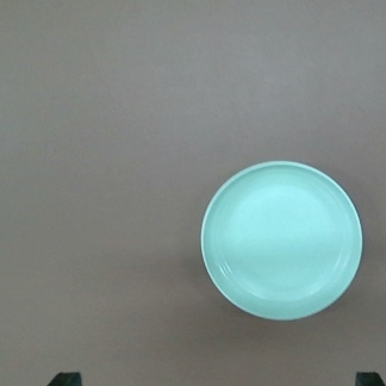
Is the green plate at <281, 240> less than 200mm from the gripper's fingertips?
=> No
